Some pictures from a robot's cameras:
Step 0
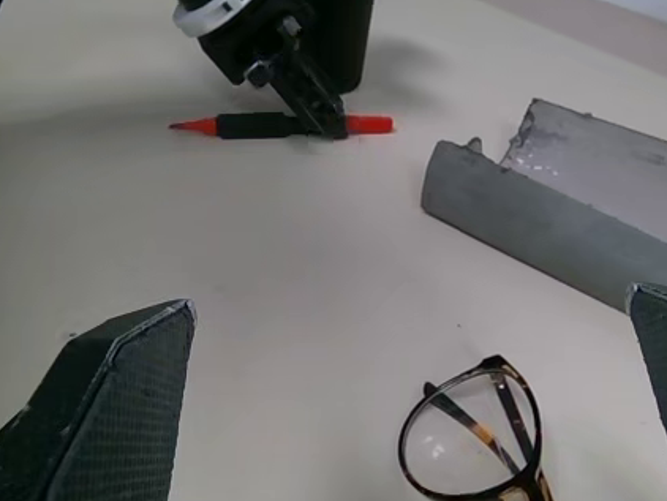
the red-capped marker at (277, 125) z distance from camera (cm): 39.5
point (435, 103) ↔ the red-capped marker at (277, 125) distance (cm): 13.1
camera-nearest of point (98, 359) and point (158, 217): point (98, 359)
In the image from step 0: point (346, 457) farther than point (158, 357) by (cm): 11.9
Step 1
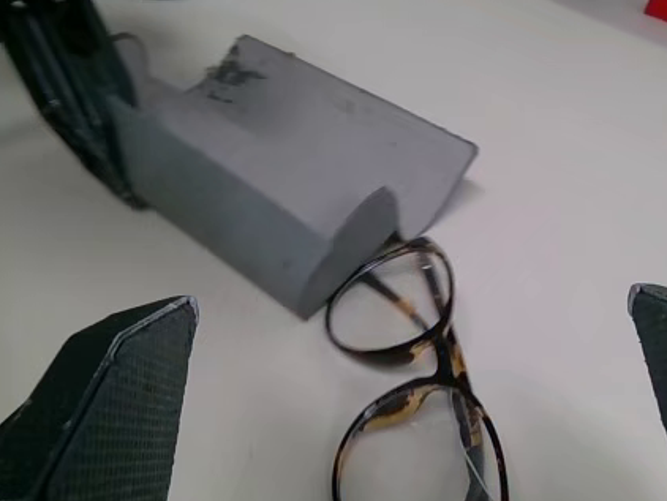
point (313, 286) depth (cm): 22.3
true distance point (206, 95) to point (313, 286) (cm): 14.4
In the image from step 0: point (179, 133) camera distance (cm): 39.0
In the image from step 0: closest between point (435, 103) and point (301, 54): point (301, 54)
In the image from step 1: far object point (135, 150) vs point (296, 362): point (135, 150)
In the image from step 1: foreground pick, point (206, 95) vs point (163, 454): point (163, 454)
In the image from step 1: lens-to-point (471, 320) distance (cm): 23.2
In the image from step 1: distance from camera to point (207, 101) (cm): 31.4
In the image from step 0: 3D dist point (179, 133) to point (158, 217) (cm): 9.5
